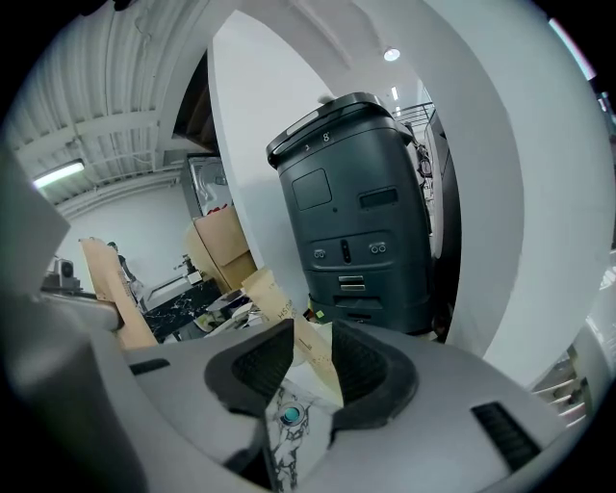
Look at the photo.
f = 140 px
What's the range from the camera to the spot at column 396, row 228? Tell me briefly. 41.3 cm or so.
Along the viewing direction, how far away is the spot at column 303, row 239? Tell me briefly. Maybe 62.0 cm.
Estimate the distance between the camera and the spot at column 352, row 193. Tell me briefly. That's 43.9 cm.
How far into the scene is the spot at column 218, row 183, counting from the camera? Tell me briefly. Its depth is about 131.5 cm.
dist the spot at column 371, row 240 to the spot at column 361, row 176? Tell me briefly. Somewhere around 20.6 cm.
